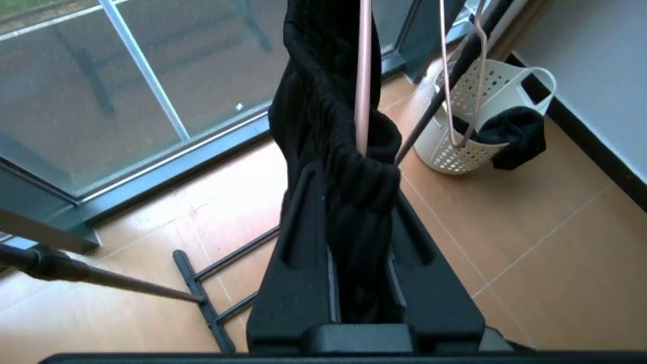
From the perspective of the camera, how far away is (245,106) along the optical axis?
130.0 centimetres

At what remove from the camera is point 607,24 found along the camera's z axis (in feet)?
4.073

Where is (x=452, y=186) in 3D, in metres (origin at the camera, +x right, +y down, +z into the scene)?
(0.566, 0.018, 1.421)

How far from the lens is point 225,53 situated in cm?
101.8

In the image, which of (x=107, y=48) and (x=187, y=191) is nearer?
(x=107, y=48)

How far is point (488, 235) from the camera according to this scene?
1345mm

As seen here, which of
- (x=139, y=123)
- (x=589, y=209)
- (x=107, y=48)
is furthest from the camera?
(x=589, y=209)

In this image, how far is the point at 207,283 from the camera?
3.748ft

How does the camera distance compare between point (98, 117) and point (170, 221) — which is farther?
point (170, 221)

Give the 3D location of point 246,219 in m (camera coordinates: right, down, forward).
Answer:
(-0.280, 0.141, 1.242)

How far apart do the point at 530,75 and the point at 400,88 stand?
54.2 cm

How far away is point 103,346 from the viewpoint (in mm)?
1043

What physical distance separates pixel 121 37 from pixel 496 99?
133.3 cm

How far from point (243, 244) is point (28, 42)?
0.801 meters

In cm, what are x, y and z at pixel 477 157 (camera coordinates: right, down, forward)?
(57.9, -9.3, 121.7)

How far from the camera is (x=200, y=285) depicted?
3.677 feet

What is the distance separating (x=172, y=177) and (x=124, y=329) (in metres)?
0.531

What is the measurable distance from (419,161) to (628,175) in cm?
92.4

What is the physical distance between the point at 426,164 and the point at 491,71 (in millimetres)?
448

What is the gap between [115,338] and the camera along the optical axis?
1054 mm

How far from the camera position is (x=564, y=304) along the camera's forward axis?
1253 mm

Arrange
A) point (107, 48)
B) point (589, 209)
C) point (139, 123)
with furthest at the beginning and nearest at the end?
point (589, 209)
point (139, 123)
point (107, 48)
